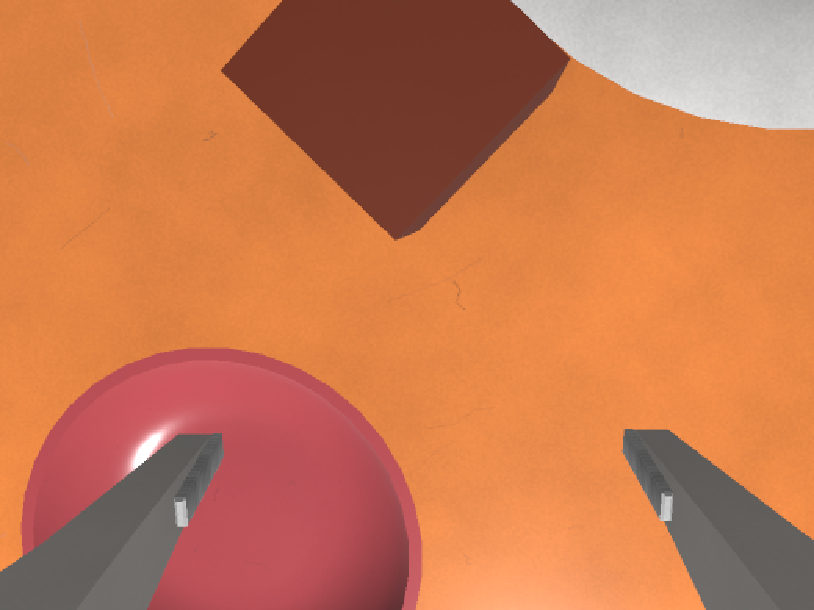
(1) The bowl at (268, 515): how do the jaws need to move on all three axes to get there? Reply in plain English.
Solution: Approximately 39 millimetres left, 37 millimetres down and 34 millimetres forward.
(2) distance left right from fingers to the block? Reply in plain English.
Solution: It comes to 5 millimetres left.
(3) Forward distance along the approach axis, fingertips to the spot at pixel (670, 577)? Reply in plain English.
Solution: 26 millimetres or so.
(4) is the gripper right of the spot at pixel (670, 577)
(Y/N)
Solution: N
